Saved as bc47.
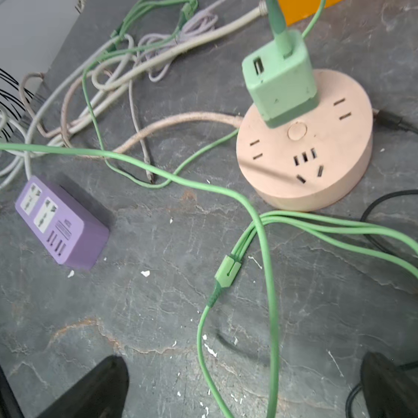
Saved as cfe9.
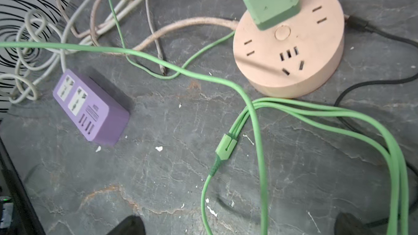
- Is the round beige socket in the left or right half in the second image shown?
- Right.
